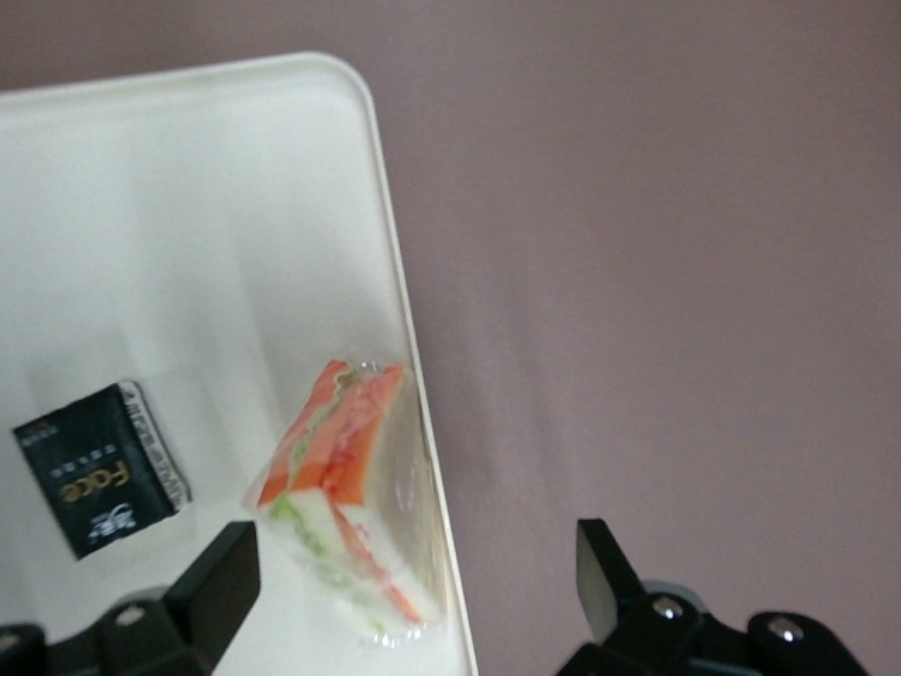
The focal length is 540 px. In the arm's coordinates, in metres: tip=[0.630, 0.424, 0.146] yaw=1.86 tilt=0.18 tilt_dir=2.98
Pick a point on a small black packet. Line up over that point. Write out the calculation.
Small black packet: at (104, 471)
Spot straight below the gripper: (421, 453)
Offset right in the picture ≈ -0.154 m
Offset up in the picture ≈ -0.005 m
Picture right, in the arm's axes = (cos(yaw), sin(yaw)) = (cos(1.86), sin(1.86)) = (-0.285, 0.958)
Picture up, in the arm's axes = (-sin(yaw), cos(yaw)) = (-0.958, -0.285)
Move = offset right × picture right + offset up × picture up = -0.154 × (-0.285, 0.958) + (-0.005) × (-0.958, -0.285) = (0.049, -0.146) m
Target = tip + move = (0.630, 0.424) + (0.049, -0.146) = (0.679, 0.278) m
Distance to move = √(0.049² + (-0.146)²) = 0.154 m
Lined up before moving (within 0.02 m)? 0.154 ≥ 0.02, so no
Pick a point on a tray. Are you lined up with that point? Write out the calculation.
Tray: at (202, 252)
Spot straight below the gripper: (421, 453)
Offset right in the picture ≈ -0.116 m
Offset up in the picture ≈ 0.107 m
Picture right, in the arm's axes = (cos(yaw), sin(yaw)) = (cos(1.86), sin(1.86)) = (-0.285, 0.958)
Picture up, in the arm's axes = (-sin(yaw), cos(yaw)) = (-0.958, -0.285)
Move = offset right × picture right + offset up × picture up = -0.116 × (-0.285, 0.958) + 0.107 × (-0.958, -0.285) = (-0.069, -0.142) m
Target = tip + move = (0.630, 0.424) + (-0.069, -0.142) = (0.561, 0.282) m
Distance to move = √((-0.069)² + (-0.142)²) = 0.158 m
Lined up (within 0.02 m)? 0.158 ≥ 0.02, so no
